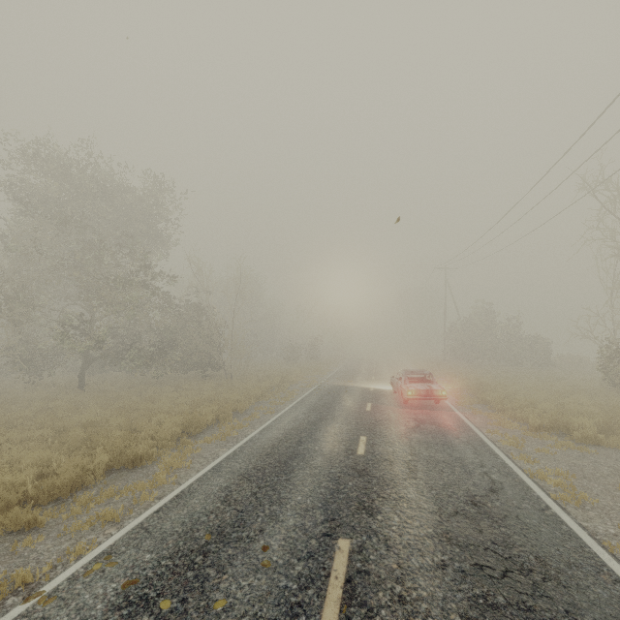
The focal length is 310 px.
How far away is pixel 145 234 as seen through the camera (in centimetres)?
2073

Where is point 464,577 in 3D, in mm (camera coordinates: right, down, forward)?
(1949, 3379, 3910)

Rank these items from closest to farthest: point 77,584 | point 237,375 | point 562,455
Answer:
point 77,584
point 562,455
point 237,375

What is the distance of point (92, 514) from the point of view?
592 centimetres

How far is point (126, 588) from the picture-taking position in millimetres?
3865

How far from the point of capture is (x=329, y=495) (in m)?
5.96

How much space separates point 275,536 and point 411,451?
15.5 ft

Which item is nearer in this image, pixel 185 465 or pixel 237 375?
pixel 185 465

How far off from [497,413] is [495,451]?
19.0 ft

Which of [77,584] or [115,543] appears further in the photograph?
[115,543]

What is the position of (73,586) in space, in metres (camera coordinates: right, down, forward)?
(-3.03, 3.53, 3.96)

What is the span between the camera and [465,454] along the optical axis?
8102mm

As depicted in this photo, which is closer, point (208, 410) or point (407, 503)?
point (407, 503)

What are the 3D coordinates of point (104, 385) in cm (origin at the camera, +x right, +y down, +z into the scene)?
(-1365, 498, 2056)

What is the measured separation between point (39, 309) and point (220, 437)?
14.9 metres

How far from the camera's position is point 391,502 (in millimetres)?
5691

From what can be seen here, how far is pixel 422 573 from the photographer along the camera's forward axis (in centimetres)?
398

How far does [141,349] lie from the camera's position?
65.1 ft

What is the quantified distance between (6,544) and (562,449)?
12809mm

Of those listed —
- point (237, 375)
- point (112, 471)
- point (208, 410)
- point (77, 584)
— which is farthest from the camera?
point (237, 375)

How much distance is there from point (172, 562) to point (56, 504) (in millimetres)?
3878

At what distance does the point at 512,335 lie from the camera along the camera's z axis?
30500 millimetres
